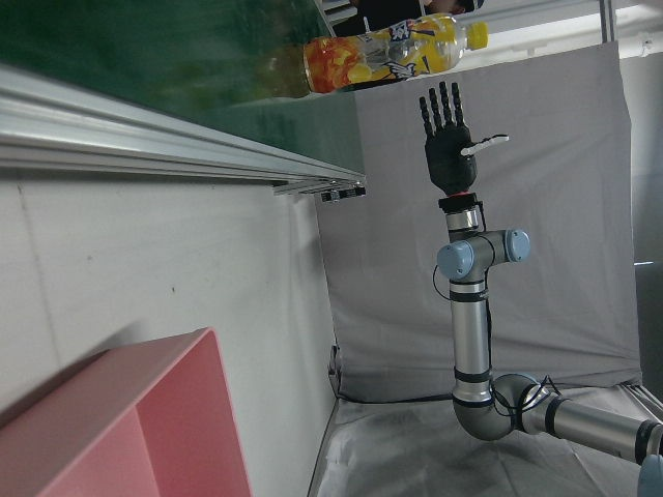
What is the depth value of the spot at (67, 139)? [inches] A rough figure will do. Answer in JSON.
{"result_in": 6}
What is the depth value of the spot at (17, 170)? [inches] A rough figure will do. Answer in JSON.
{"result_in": 15}
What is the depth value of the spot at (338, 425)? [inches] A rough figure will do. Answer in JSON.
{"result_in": 52}
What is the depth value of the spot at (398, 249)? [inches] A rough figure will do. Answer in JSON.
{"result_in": 59}
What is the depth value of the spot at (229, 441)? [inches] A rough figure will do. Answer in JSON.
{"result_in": 19}
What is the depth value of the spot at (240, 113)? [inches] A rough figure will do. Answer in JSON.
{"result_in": 13}
